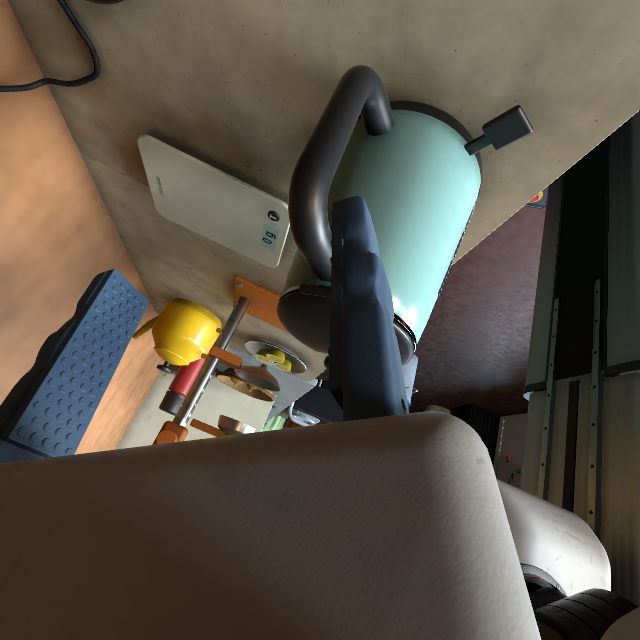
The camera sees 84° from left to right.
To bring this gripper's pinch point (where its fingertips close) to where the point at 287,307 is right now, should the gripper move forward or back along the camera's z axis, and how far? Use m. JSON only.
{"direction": "forward", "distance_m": 0.144}

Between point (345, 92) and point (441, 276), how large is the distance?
5.96 inches

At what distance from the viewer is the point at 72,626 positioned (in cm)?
5.1

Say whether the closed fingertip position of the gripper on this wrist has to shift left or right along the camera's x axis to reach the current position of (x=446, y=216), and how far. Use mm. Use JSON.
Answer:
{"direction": "right", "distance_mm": 94}

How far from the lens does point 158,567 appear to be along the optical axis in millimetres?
52

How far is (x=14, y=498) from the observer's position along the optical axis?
70 millimetres

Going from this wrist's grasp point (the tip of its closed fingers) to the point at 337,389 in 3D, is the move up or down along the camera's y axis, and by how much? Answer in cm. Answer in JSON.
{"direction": "down", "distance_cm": 4.9}

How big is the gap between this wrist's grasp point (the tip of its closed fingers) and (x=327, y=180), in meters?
0.090

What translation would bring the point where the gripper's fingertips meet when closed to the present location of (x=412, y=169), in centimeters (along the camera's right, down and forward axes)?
(6.5, -8.4, 14.6)

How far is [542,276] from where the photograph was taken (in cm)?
78.5

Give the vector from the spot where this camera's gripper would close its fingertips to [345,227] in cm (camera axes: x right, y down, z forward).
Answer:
(0.1, 0.6, -2.1)

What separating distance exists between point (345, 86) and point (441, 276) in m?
0.154

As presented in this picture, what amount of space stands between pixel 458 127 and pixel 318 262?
190 mm

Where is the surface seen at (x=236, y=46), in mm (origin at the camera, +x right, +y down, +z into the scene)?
(-76, -250, 323)

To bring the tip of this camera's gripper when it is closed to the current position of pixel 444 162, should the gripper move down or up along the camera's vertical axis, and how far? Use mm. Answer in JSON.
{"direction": "up", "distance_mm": 94}

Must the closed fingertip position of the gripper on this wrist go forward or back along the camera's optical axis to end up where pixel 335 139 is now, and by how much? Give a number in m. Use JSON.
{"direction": "forward", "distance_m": 0.082}

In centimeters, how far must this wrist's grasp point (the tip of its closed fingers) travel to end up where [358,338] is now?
6.5

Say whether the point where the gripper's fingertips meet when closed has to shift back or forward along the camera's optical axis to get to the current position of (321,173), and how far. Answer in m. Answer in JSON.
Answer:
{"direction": "forward", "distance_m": 0.073}

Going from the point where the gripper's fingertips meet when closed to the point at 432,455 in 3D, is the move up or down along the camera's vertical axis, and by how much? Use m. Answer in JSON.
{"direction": "down", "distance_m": 0.053}

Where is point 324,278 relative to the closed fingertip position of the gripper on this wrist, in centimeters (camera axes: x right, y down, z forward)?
(-0.4, 0.6, 11.5)
